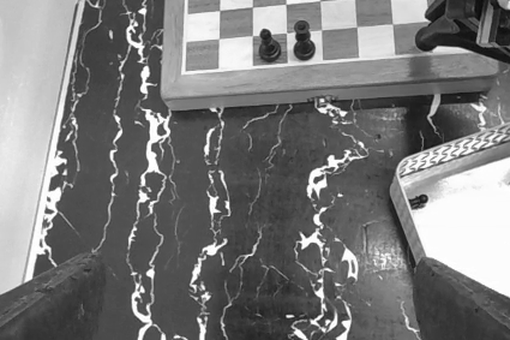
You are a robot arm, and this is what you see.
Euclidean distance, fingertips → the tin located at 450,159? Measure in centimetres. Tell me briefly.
That's about 31.9 cm.
